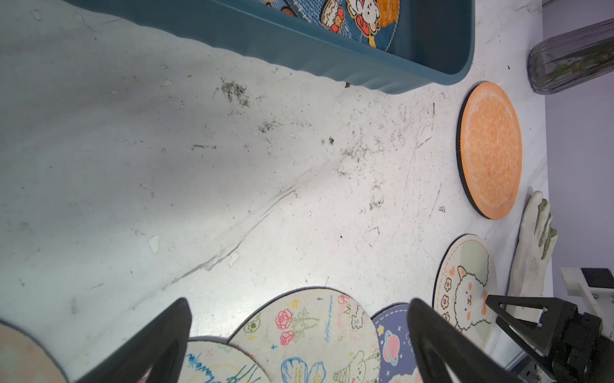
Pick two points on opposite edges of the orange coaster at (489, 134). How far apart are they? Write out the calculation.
Real span ≈ 21.2 cm
Edge pixels: (489, 82), (489, 218)
Span in the image = 218 - 82 = 136 px
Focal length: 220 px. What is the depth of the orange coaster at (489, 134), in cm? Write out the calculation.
Distance = focal length · real span / span in the image = 220 · 21.2 / 136 = 34.3 cm
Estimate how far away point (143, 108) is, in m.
0.14
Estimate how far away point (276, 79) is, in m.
0.19
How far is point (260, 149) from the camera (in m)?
0.18
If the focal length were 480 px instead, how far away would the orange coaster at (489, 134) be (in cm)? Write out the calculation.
Distance = focal length · real span / span in the image = 480 · 21.2 / 136 = 74.8 cm
